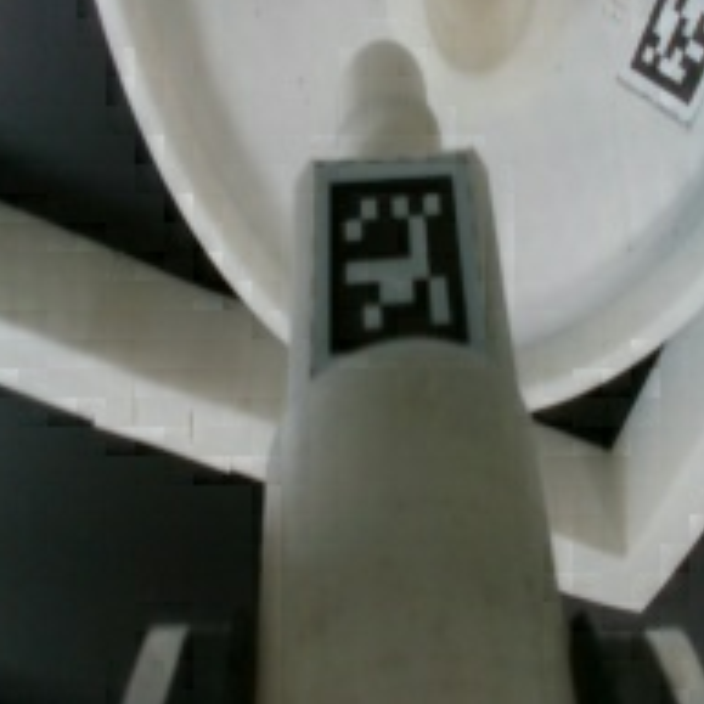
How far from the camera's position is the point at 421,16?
0.440 ft

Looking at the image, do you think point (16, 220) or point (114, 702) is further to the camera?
point (114, 702)

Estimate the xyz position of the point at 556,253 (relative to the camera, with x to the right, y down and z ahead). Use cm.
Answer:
(6.8, -1.9, 19.1)

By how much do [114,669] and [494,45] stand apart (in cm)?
32.7

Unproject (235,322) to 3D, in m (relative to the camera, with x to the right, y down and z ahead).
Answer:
(-0.043, -0.006, 0.216)

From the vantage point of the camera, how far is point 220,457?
21.4 centimetres

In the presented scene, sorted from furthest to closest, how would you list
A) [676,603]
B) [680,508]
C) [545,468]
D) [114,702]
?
1. [114,702]
2. [676,603]
3. [545,468]
4. [680,508]

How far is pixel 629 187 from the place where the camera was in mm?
177

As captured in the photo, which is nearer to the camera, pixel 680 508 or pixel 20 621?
pixel 680 508

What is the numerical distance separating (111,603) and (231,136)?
0.698ft

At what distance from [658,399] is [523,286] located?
0.059m

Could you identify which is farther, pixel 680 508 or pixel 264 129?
pixel 680 508

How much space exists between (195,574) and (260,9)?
0.196 metres

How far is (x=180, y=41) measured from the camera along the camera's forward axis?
16.8 centimetres

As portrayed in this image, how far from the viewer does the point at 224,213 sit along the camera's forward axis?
0.186 metres

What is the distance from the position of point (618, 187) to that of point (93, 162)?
0.567 ft

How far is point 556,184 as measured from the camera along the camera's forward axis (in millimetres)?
180

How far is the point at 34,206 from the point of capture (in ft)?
0.694

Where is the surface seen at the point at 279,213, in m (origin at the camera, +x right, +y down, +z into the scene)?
(-0.024, -0.026, 0.193)

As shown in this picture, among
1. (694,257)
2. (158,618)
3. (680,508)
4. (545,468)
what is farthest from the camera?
(158,618)

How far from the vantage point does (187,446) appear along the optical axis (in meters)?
0.213

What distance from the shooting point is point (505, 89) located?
142 millimetres

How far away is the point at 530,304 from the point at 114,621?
0.854 feet
